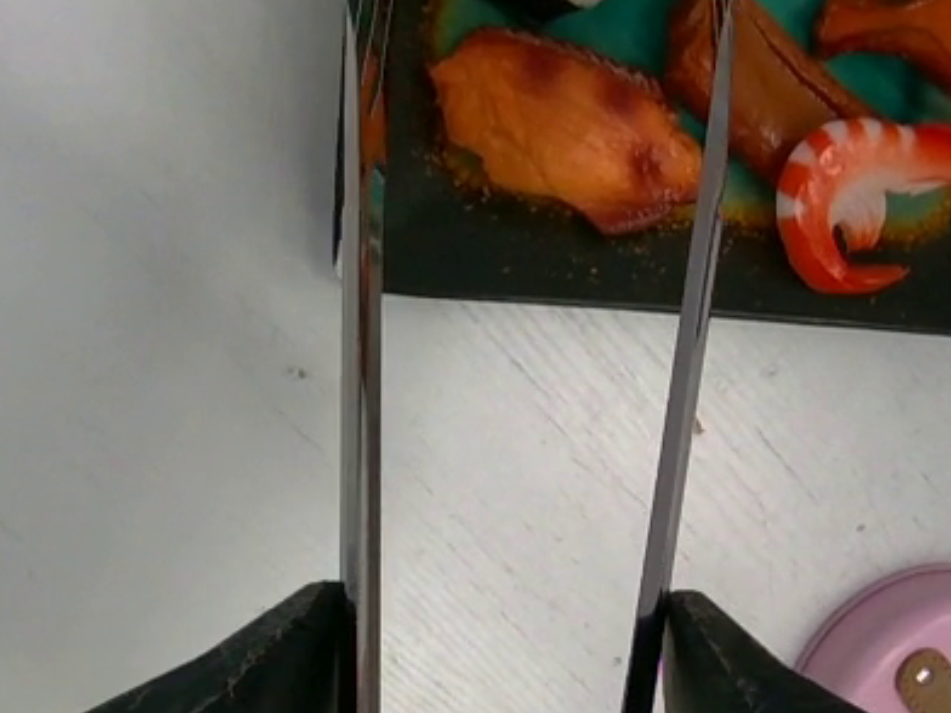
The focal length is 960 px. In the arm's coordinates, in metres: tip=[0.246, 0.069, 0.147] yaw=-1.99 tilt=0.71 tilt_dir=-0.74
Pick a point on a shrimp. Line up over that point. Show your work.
Shrimp: pixel (843, 166)
Where the gripper would land: (401, 459)
Gap right in the picture ≈ 0.113 m
Gap up in the picture ≈ 0.081 m
Picture right, in the arm's axes = (cos(yaw), sin(yaw)) = (cos(-1.99), sin(-1.99)) = (-0.407, -0.913)
Picture up, in the arm's axes = (-sin(yaw), cos(yaw)) = (0.913, -0.407)
Move = gap right × picture right + gap up × picture up = 0.113 × (-0.407, -0.913) + 0.081 × (0.913, -0.407) = (0.028, -0.136) m
New position = tip + move = (0.246, 0.069) + (0.028, -0.136) = (0.274, -0.067) m
Distance to move = √(0.028² + (-0.136)²) = 0.139 m
Lined up before the move (within 0.02 m)? 0.139 ≥ 0.02, so no
